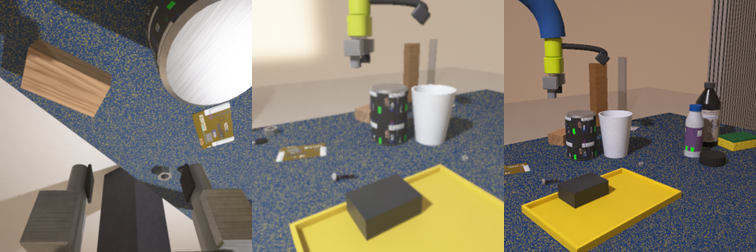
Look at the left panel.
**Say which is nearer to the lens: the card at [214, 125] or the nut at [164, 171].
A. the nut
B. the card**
B. the card

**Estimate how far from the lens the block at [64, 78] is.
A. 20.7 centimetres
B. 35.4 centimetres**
A. 20.7 centimetres

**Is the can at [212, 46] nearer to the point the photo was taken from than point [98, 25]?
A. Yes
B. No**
A. Yes

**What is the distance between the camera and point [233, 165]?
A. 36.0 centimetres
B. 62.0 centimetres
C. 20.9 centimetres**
A. 36.0 centimetres

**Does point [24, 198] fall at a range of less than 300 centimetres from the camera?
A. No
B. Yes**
B. Yes

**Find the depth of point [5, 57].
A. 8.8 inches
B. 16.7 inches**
A. 8.8 inches

